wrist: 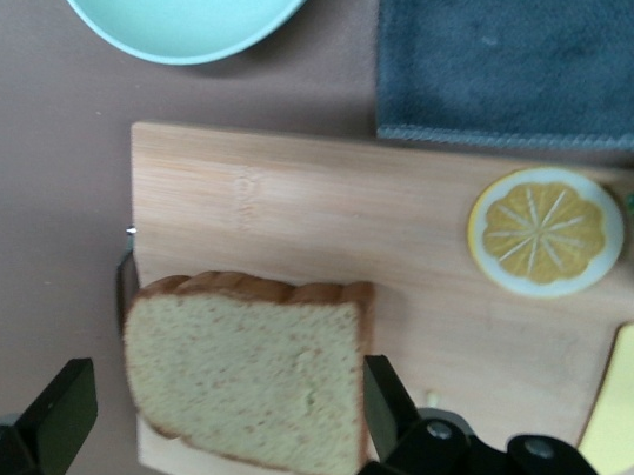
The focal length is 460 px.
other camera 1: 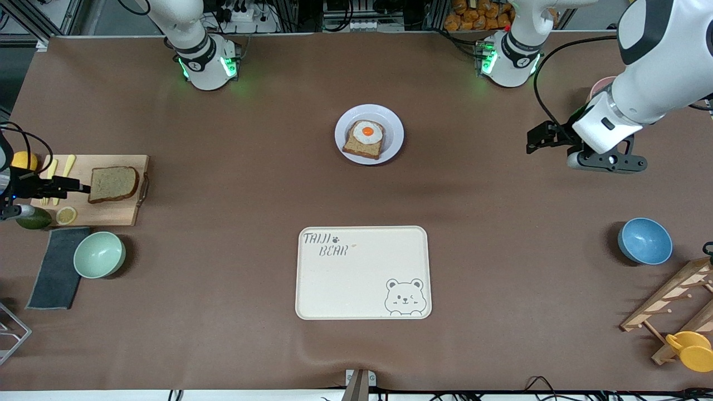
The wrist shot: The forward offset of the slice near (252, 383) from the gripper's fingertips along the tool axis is 7.9 centimeters.
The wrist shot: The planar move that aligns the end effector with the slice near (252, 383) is 0.7 centimeters to the right and 5.2 centimeters down.
